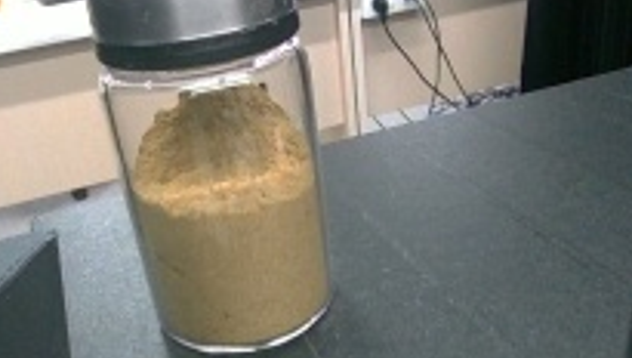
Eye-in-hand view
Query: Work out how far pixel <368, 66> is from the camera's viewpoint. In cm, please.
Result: Estimated at 171.1 centimetres.
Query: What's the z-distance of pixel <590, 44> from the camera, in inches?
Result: Looks like 61.1 inches.
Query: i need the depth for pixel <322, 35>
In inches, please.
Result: The depth is 64.2 inches.
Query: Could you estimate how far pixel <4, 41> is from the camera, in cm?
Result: Somewhere near 137.2 centimetres.
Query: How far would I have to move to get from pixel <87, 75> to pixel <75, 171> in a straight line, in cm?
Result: Roughly 22.6 centimetres in a straight line.
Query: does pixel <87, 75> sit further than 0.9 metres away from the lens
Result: Yep.
